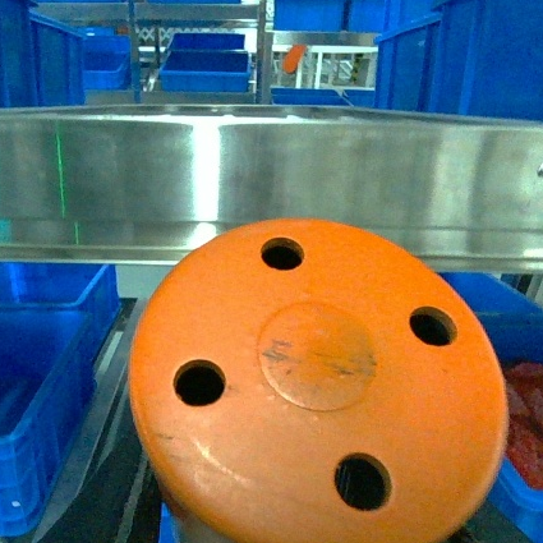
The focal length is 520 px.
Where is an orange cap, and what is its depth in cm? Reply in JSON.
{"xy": [318, 371], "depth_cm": 6.3}
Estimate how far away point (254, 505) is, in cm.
6.1
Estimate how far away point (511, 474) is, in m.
0.607
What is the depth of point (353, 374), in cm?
6.3
